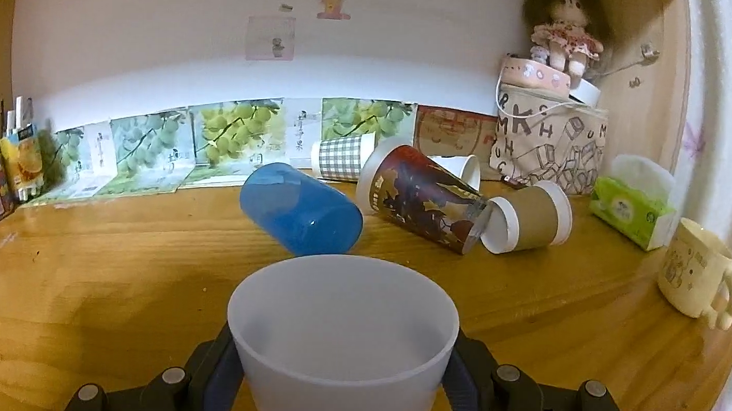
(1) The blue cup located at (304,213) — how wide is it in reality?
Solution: I'd put it at 2.4 inches.
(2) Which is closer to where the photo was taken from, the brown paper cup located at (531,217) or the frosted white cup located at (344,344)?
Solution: Looks like the frosted white cup.
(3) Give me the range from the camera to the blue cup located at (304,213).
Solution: The depth is 9.6 inches.
